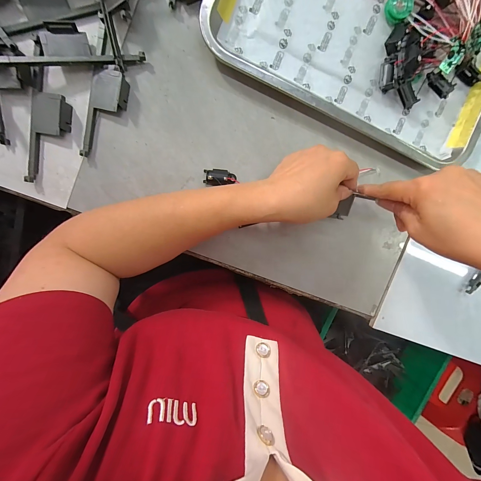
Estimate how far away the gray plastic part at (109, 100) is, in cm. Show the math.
Opposite edges: (103, 68), (88, 156)
Physical span ≈ 9.3 cm
Span in pixels = √((103 − 88)² + (156 − 68)²) = 89 px
Focal length ≈ 250 px
Distance = focal length × physical span / span in pixels = 250 × 9.3 / 89 = 26.1 cm
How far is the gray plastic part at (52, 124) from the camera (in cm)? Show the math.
Opposite edges: (42, 91), (33, 182)
Physical span ≈ 9.4 cm
Span in pixels = √((42 − 33)² + (182 − 91)²) = 91 px
Distance = focal length × physical span / span in pixels = 250 × 9.4 / 91 = 25.8 cm
